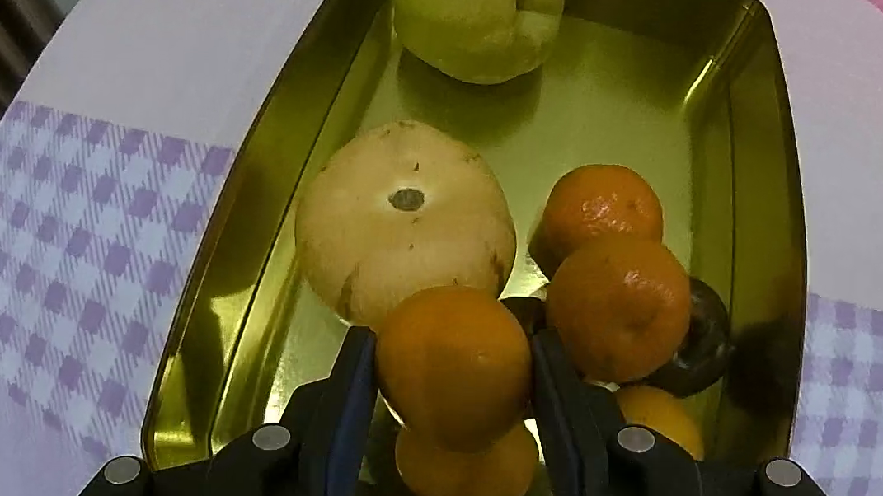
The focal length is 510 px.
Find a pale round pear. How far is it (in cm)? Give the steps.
Position in the image: (403, 220)
Opposite edges: (295, 248), (503, 192)
Apparent size = sqrt((503 - 295)^2 + (248 - 192)^2) = 215 px
True size: about 6.1 cm
Depth = focal length * true size / apparent size = 510 * 6.1 / 215 = 14.5 cm
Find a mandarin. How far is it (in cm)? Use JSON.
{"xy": [453, 365], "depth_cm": 10.1}
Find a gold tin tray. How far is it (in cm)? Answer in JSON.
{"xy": [774, 164], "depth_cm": 15.9}
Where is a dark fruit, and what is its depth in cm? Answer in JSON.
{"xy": [705, 336], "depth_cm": 14.4}
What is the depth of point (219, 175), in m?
0.19
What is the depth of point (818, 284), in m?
0.18
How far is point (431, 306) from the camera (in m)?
0.11
